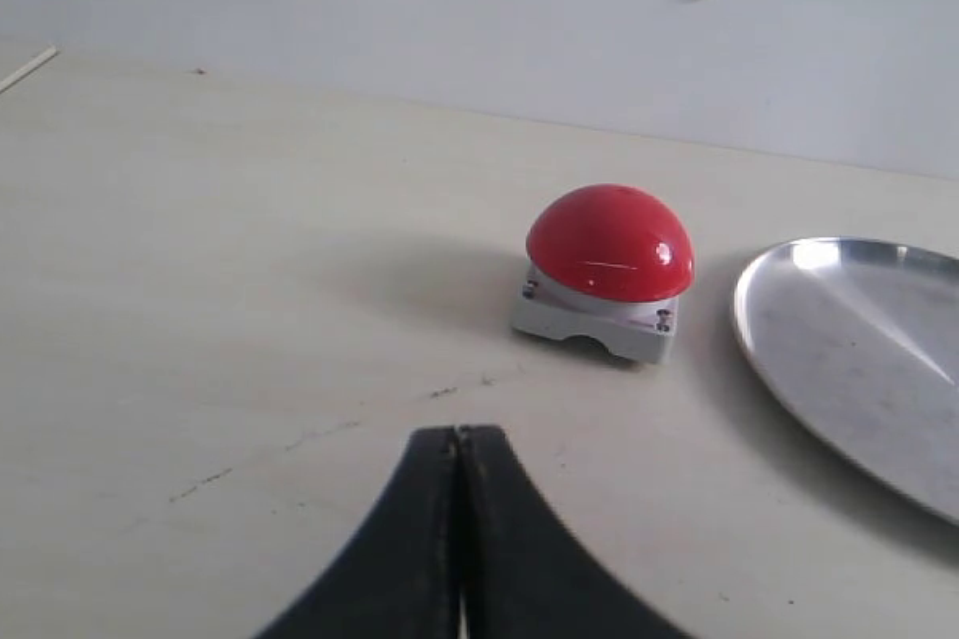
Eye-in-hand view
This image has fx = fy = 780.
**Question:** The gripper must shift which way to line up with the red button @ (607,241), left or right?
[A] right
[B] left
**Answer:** A

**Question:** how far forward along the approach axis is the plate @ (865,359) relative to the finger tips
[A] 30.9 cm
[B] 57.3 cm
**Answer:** A

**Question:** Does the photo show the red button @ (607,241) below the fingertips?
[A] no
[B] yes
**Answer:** A

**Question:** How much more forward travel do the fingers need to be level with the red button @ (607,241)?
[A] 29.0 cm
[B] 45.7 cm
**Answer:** A

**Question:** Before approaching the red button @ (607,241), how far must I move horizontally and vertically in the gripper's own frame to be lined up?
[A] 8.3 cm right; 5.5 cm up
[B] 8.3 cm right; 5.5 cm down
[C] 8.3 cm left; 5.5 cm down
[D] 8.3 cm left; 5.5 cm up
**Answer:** B

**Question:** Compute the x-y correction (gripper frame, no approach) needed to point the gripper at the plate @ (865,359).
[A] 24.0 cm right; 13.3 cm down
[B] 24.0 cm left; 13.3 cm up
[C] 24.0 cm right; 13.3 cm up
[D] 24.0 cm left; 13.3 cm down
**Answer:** A

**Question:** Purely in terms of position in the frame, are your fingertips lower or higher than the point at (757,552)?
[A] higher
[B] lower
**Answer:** A

